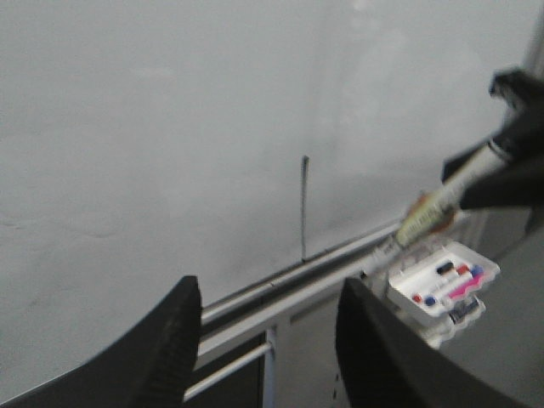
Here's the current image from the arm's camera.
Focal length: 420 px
further back: the point at (328,29) or the point at (309,195) = The point at (309,195)
sensor-to-point at (280,255) distance = 44.8 cm
the point at (88,124) depth = 27.6 cm
camera-nearest of the point at (19,325) and the point at (384,100) = The point at (19,325)
